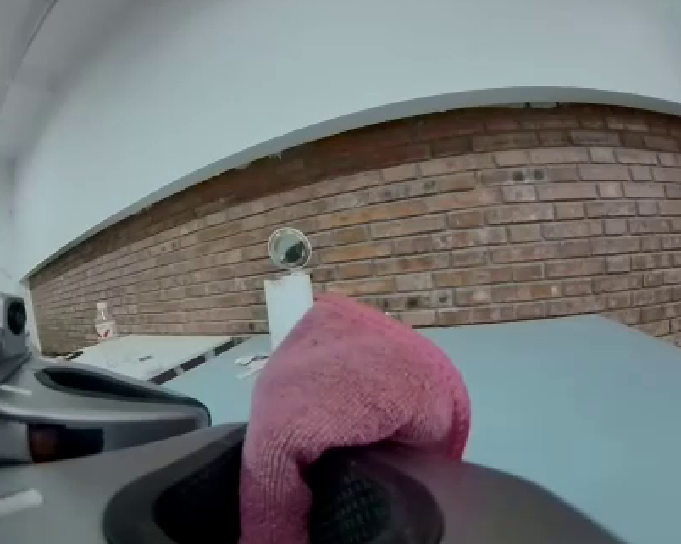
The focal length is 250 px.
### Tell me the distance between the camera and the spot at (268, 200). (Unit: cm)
Approximately 93.3 centimetres.

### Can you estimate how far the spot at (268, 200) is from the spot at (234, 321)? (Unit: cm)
My estimate is 51.2 centimetres.

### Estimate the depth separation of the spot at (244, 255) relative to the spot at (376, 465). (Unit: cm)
The gap is 90.2 centimetres.

